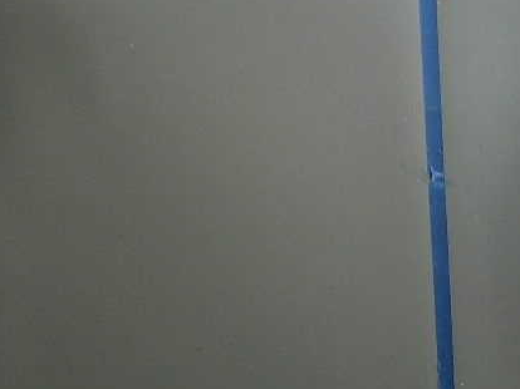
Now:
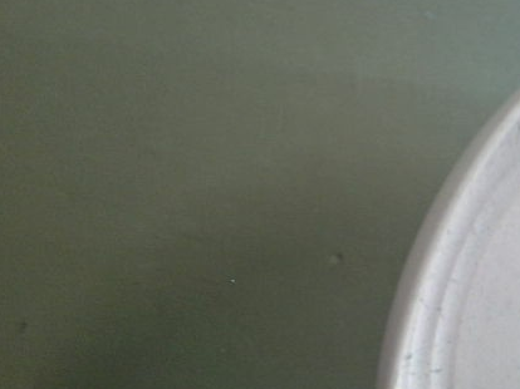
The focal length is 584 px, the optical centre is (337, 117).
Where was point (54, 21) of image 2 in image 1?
out of view
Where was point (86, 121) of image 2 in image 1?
out of view
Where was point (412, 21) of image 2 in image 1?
out of view
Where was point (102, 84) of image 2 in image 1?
out of view
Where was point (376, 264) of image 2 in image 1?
out of view
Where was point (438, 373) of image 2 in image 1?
out of view
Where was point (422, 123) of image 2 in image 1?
out of view
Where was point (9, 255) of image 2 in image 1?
out of view
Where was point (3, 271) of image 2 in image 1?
out of view
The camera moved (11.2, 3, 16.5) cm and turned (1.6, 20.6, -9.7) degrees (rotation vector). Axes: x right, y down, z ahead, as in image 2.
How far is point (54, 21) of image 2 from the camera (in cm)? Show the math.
In image 1: out of view, so can't triangulate
Depth: about 20.5 cm
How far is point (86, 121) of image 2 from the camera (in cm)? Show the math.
In image 1: out of view, so can't triangulate
Depth: about 21.1 cm
